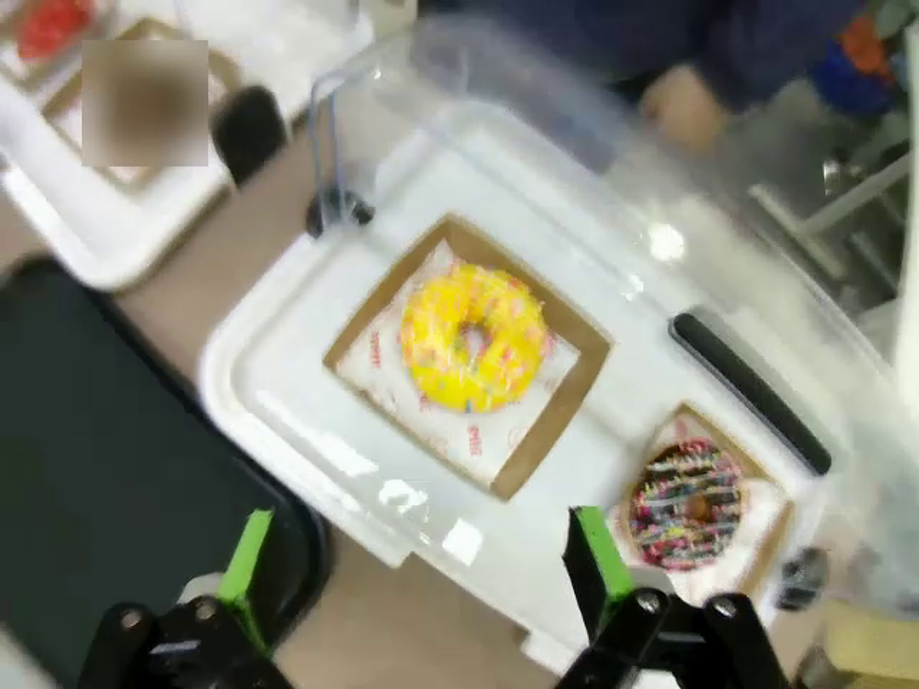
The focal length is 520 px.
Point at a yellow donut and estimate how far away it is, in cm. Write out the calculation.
Location: (477, 297)
Edge pixels: (454, 409), (489, 270)
Size in the image = √((489 - 454)² + (409 - 270)²) = 143 px
Actual size ≈ 9.1 cm
Depth = focal length × actual size / size in the image = 520 × 9.1 / 143 = 33.1 cm
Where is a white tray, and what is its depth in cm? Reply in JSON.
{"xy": [273, 398], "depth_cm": 32.0}
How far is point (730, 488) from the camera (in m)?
0.321
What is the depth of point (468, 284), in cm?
32.3
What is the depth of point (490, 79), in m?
0.203
